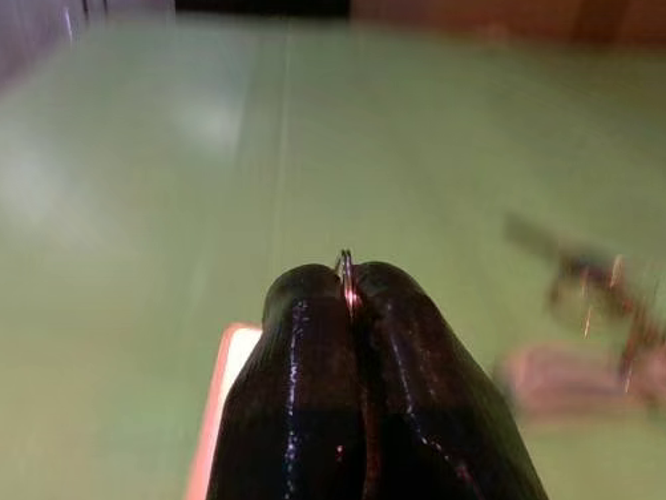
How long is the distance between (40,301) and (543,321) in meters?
0.172

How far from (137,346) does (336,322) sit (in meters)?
0.114

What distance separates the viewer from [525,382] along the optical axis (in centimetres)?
16.0

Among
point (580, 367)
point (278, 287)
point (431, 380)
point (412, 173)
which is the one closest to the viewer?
point (431, 380)

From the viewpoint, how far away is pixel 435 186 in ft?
0.862

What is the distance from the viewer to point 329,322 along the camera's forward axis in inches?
2.75

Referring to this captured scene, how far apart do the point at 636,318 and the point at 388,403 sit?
0.163 m

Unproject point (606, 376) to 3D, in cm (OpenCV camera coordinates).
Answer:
(8.1, 3.7, 16.5)

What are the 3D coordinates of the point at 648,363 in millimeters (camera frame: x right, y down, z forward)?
(97, 35, 172)

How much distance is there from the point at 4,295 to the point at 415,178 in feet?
0.602

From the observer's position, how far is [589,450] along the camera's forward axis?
152 millimetres

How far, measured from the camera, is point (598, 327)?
0.189 m

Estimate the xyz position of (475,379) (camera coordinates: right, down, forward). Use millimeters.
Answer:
(17, 16, 67)

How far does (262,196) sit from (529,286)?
0.385ft

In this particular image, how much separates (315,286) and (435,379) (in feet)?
0.076

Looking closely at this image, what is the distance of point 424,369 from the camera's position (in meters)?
0.065

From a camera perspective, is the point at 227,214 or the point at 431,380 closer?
the point at 431,380

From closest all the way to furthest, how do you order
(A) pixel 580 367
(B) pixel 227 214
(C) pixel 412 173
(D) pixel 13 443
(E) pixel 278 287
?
(E) pixel 278 287
(D) pixel 13 443
(A) pixel 580 367
(B) pixel 227 214
(C) pixel 412 173

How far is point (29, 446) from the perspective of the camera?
0.449ft

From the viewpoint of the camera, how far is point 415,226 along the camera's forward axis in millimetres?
234

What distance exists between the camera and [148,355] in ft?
0.534

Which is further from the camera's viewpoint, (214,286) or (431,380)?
(214,286)
